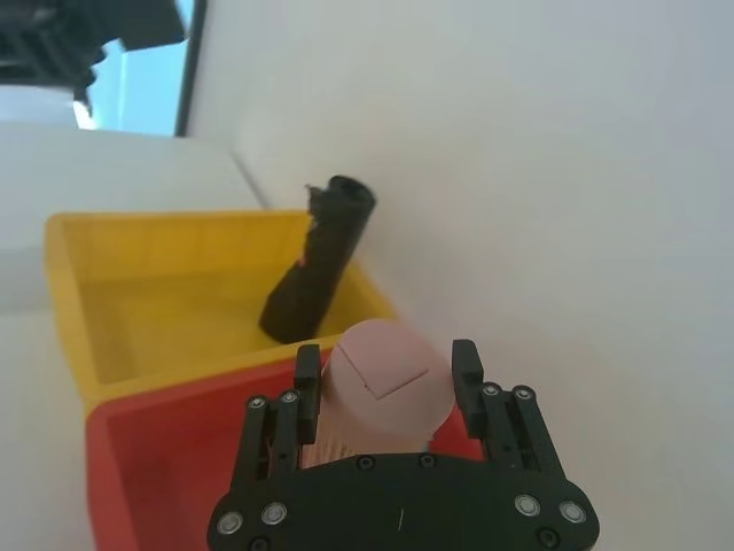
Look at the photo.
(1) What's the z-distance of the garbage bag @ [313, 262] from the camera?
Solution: 367 mm
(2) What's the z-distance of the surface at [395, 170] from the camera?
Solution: 398 mm
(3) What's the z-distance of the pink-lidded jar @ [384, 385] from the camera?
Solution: 163 mm
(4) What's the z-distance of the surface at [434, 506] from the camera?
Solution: 101 mm
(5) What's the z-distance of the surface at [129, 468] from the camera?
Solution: 285 mm
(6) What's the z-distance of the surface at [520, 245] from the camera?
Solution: 307 mm
